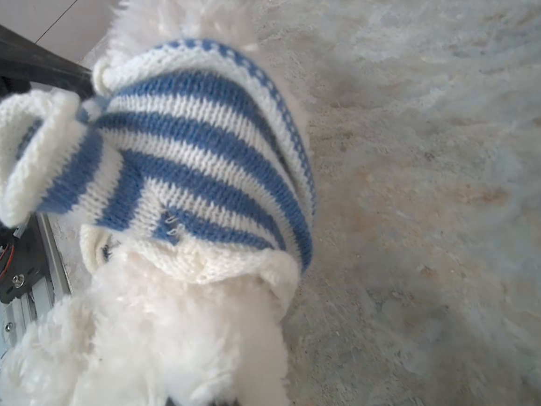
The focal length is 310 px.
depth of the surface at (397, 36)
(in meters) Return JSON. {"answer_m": 0.335}
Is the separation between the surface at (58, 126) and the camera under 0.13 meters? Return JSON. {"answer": true}
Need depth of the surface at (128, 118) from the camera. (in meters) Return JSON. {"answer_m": 0.085}
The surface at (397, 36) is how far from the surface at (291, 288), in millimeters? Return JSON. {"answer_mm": 291}
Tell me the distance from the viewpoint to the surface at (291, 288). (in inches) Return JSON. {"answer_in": 4.7}
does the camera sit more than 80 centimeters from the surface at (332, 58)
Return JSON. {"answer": false}
